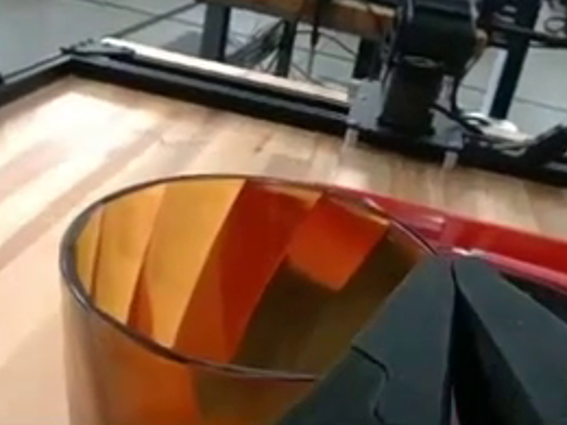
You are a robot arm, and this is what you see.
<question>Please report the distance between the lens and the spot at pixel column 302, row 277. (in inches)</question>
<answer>The distance between the lens and the spot at pixel column 302, row 277 is 8 inches.</answer>
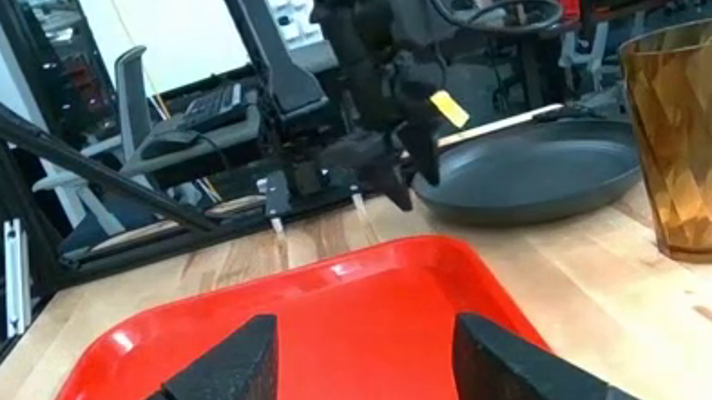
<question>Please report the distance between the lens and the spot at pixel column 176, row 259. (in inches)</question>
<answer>The distance between the lens and the spot at pixel column 176, row 259 is 30 inches.</answer>
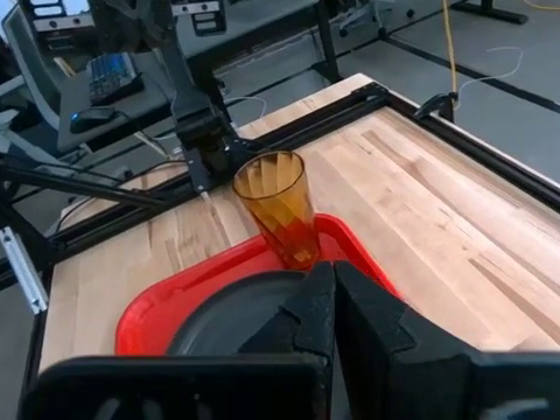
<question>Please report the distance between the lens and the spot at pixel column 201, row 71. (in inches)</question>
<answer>The distance between the lens and the spot at pixel column 201, row 71 is 41 inches.</answer>
